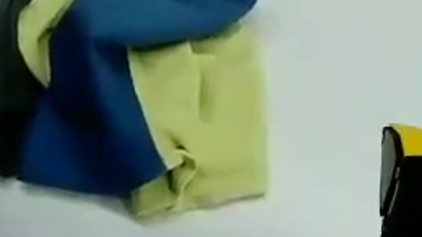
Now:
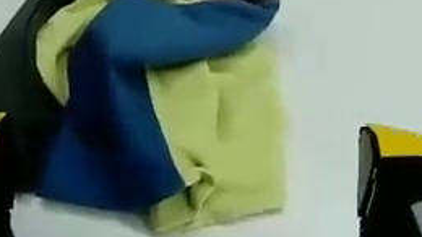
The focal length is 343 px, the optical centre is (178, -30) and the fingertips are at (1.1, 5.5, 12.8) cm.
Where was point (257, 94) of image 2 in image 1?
[239, 76]
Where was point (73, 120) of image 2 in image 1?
[54, 102]
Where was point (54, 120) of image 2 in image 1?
[34, 103]
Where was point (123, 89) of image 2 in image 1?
[104, 71]
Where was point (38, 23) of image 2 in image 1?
[20, 4]
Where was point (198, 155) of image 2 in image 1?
[180, 137]
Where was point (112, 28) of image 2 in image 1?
[94, 9]
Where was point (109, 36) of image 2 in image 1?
[91, 17]
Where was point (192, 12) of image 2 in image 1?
out of view
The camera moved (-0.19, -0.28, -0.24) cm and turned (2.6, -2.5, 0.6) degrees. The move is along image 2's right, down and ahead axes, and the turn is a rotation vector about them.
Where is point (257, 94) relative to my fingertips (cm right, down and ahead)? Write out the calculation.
Match in image 1: (239, 76)
Lens distortion: too large to triangulate
Depth by eye ≈ 21.0 cm
Right of the camera ≈ 5.2 cm
Down from the camera ≈ 8.2 cm
From the fingertips = (right, down, depth) − fingertips = (5.2, 8.2, 21.0) − (1.1, 5.5, 12.8) = (4.1, 2.7, 8.2) cm
Between the fingers? no
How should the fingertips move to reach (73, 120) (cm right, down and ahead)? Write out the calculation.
Match in image 1: (54, 102)
Lens distortion: too large to triangulate
Depth by eye ≈ 19.6 cm
Right of the camera ≈ -6.6 cm
Down from the camera ≈ 9.6 cm
From the fingertips = (right, down, depth) − fingertips = (-6.6, 9.6, 19.6) − (1.1, 5.5, 12.8) = (-7.7, 4.1, 6.8) cm
Between the fingers? no
